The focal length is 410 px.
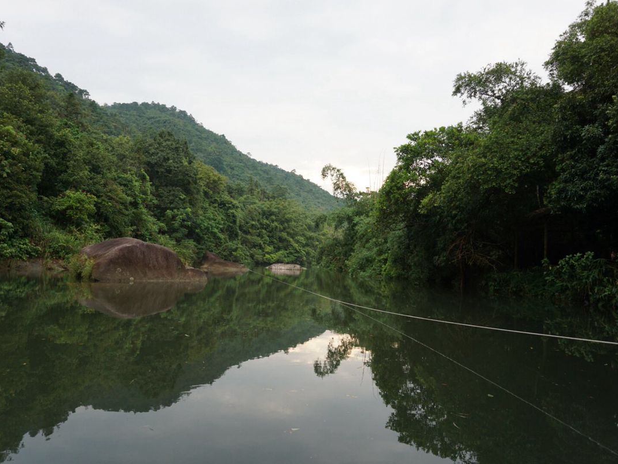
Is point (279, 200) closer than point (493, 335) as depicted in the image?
No

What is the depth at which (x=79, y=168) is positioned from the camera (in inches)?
711

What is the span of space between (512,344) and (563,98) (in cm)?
671

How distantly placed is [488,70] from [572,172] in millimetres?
6241

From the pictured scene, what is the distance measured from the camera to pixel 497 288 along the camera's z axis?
43.9ft

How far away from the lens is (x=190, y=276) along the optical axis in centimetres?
1552

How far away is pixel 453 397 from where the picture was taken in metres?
3.36

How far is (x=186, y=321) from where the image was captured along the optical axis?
635cm

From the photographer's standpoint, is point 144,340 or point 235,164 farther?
point 235,164

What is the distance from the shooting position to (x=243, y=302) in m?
9.72

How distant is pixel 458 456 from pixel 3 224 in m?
15.8

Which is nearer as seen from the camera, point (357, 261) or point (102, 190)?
point (102, 190)

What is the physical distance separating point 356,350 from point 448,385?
1.61m

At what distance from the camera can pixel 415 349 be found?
16.6ft

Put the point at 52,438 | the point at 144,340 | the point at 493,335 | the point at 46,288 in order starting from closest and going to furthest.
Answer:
1. the point at 52,438
2. the point at 144,340
3. the point at 493,335
4. the point at 46,288

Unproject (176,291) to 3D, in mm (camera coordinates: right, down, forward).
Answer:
(-3719, 1651, 11324)

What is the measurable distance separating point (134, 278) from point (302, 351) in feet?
32.8

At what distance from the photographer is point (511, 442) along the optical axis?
2.60 metres

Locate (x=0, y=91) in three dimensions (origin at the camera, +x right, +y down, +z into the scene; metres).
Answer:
(-12.54, -5.69, 16.28)

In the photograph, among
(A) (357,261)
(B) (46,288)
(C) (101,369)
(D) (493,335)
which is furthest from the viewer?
(A) (357,261)

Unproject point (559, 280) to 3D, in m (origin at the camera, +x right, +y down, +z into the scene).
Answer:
(6.48, 1.26, 10.72)

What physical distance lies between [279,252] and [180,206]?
20779 millimetres

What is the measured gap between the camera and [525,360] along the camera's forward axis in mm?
4647
